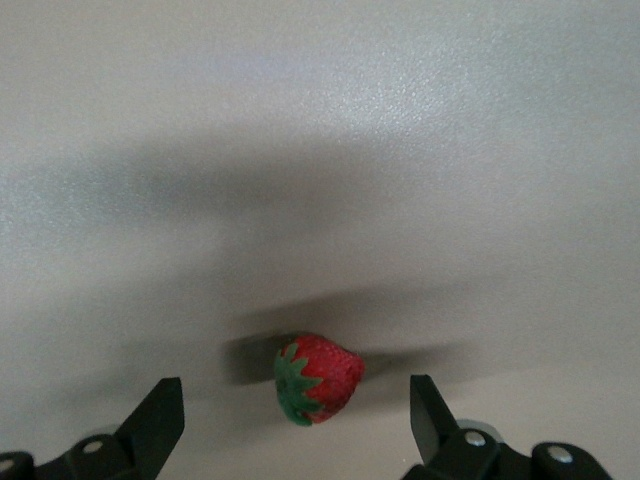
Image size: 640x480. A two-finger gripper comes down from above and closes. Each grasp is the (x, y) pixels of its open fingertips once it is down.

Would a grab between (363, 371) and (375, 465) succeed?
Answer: No

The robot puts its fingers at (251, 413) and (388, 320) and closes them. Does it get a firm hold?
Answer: Yes

